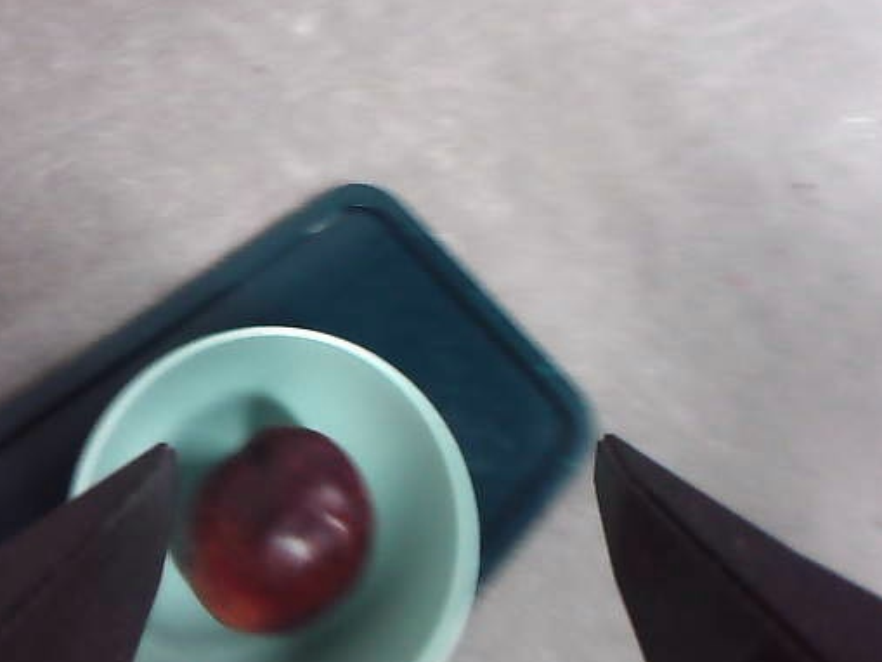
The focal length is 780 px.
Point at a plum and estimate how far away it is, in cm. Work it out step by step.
Location: (283, 529)
Edge pixels: (199, 597), (356, 469)
Size in the image = √((356 − 199)² + (597 − 469)²) = 203 px
Actual size ≈ 6.4 cm
Depth = focal length × actual size / size in the image = 780 × 6.4 / 203 = 24.6 cm
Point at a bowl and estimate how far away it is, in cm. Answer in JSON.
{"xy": [418, 444], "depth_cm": 27.6}
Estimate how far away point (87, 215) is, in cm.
32.3
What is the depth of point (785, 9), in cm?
56.0
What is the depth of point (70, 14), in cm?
36.7
